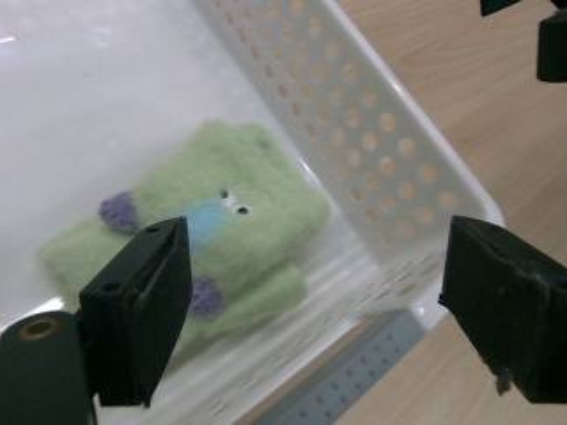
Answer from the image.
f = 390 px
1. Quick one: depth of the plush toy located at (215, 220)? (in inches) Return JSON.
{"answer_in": 6}
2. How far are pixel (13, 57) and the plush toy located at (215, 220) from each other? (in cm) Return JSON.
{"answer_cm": 16}
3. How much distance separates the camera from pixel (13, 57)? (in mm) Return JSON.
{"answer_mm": 210}
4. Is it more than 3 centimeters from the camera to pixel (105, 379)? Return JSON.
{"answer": true}
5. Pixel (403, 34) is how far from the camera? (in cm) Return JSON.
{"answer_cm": 32}
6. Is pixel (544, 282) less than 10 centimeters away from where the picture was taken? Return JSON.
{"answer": true}
